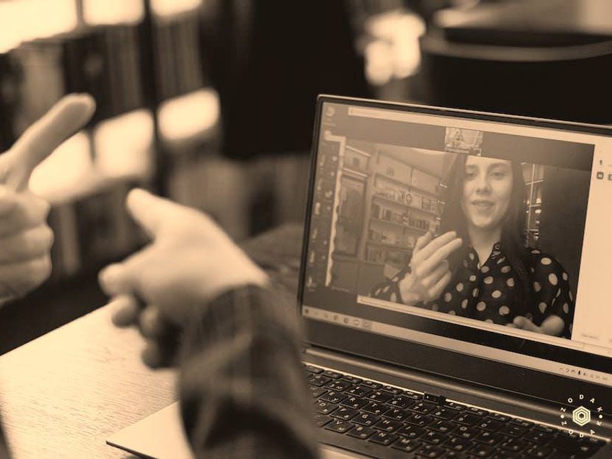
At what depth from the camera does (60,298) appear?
3128mm

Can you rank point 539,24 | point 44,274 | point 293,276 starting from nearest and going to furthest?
point 44,274, point 293,276, point 539,24

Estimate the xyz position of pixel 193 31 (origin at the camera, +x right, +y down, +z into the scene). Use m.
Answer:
(-0.42, -0.74, 3.44)

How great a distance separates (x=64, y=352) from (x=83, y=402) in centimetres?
15

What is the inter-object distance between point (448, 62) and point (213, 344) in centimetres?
161

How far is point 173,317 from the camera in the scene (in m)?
0.50

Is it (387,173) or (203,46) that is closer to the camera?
(387,173)

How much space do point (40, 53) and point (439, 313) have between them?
216 cm

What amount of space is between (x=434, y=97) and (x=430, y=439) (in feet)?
4.17

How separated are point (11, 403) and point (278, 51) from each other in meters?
1.99

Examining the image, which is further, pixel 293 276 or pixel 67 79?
pixel 67 79

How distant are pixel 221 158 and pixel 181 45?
47 cm

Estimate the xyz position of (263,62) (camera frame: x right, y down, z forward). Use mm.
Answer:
(-134, -530, 2928)

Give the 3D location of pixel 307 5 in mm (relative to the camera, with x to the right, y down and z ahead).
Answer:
(3, -698, 2878)

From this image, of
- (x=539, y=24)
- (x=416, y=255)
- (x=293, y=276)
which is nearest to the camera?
(x=416, y=255)

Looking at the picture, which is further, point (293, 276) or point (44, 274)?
point (293, 276)

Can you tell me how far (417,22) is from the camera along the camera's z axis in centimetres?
522

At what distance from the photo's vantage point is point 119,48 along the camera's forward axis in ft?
10.4

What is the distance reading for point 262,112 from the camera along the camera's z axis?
9.73 feet

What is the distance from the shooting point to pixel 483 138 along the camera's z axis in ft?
3.50

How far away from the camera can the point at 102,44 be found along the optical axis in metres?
3.10

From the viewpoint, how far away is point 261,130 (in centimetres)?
297

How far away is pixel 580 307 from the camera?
99 cm
